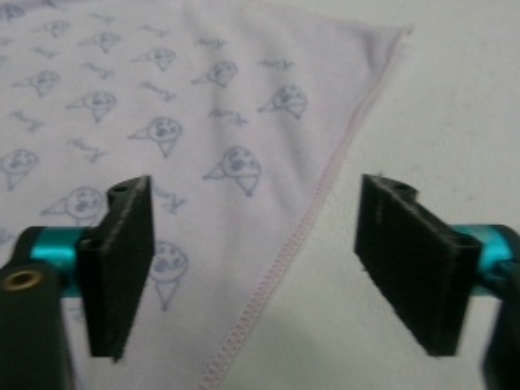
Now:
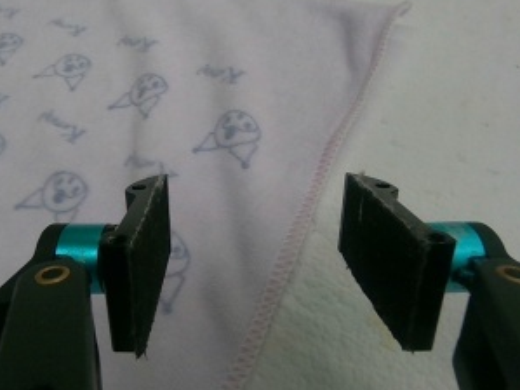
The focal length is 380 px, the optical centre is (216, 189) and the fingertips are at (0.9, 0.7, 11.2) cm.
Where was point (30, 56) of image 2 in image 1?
[127, 48]
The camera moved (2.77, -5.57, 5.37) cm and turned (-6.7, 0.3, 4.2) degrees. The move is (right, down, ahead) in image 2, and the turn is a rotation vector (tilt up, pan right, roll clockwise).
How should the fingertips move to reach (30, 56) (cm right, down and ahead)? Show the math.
Match in image 1: (127, 48)
Lens distortion: small
With the camera's turn undone = (127, 48) rotated by (6.7, -0.3, -4.2) degrees = (108, 2)
Shift in x = 108 − 30 = 78 px
Pixels from centre = 108 − 216 = -108 px
Depth = (focal length × move right − pixels from centre × move ahead) / shift = (380 × 2.77 − (-108) × 5.37) / 78 = (1052.6 − (-579.96)) / 78 = 1632.56 / 78 = 20.9 cm
Right of the camera ≈ -10.4 cm
Down from the camera ≈ -7.4 cm
Offset = (right, down, depth) − fingertips = (-10.4, -7.4, 20.9) − (0.9, 0.7, 11.2) = (-11.3, -8.1, 9.7) cm
Would closing now pinch that exact spot? no
